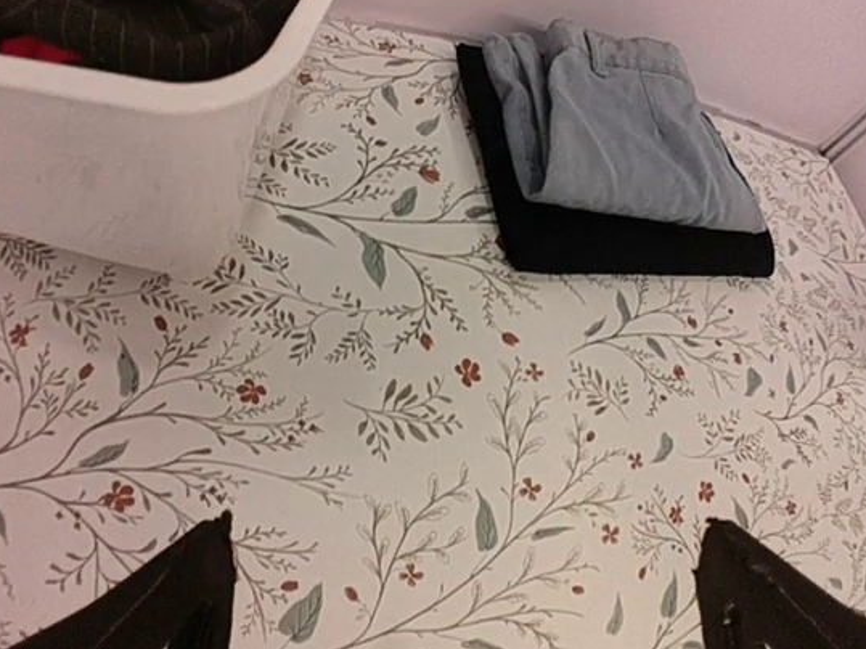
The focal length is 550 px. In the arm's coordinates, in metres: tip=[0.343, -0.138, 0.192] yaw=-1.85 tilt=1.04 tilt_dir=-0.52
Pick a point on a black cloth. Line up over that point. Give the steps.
Black cloth: pixel (545, 240)
Where the gripper would land: (324, 568)
Offset right in the image ≈ 0.128 m
Offset up in the image ≈ 0.220 m
Image right, in the arm's axes = (cos(yaw), sin(yaw)) = (cos(-1.85), sin(-1.85)) = (-0.276, -0.961)
Image up, in the arm's axes = (-sin(yaw), cos(yaw)) = (0.961, -0.276)
Move = offset right · image right + offset up · image up = 0.128 · (-0.276, -0.961) + 0.220 · (0.961, -0.276) = (0.176, -0.184) m
Target = tip + move = (0.343, -0.138) + (0.176, -0.184) = (0.519, -0.322) m
Length of the move = √(0.176² + (-0.184)²) = 0.255 m
Already lined up (within 0.02 m)? 0.255 ≥ 0.02, so no
